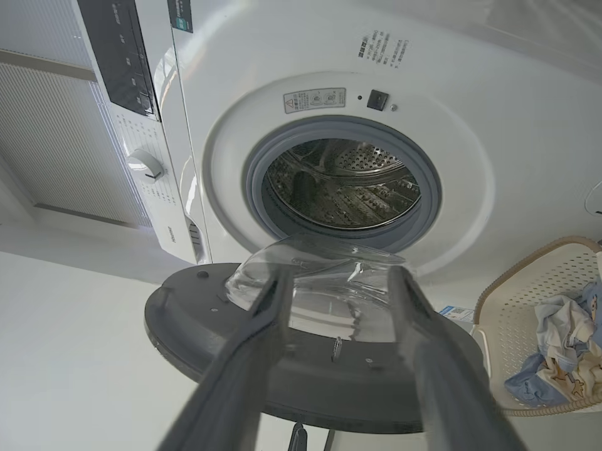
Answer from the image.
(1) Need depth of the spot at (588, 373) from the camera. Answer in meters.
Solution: ~0.397 meters.
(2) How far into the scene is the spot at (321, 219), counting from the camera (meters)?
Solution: ~0.625 meters.
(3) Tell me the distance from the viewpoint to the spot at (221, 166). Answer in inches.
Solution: ~19.1 inches.
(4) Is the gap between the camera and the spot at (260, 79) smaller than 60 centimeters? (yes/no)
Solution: Yes.
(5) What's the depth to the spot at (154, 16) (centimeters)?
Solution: ~32.2 centimeters.
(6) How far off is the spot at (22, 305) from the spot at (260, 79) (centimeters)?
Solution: ~178.5 centimeters.
